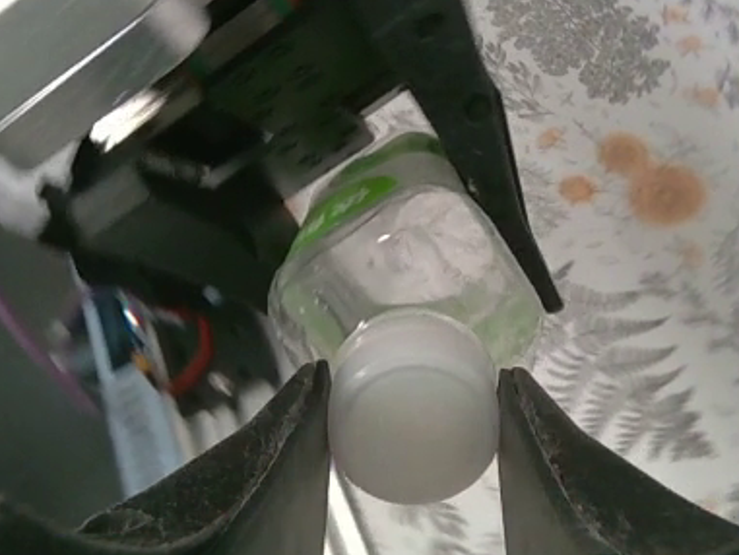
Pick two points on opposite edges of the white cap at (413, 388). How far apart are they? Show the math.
Actual span ≈ 3.6 cm
Opposite edges: (413, 309), (413, 503)
Apparent span = 503 − 309 = 194 px
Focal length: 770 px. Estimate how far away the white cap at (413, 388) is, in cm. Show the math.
Depth = focal length × actual span ÷ apparent span = 770 × 3.6 ÷ 194 = 14.3 cm
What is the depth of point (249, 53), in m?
0.17
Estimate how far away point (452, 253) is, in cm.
17.6
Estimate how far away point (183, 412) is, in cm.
49.0
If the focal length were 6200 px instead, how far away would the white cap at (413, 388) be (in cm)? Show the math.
Depth = focal length × actual span ÷ apparent span = 6200 × 3.6 ÷ 194 = 115.1 cm
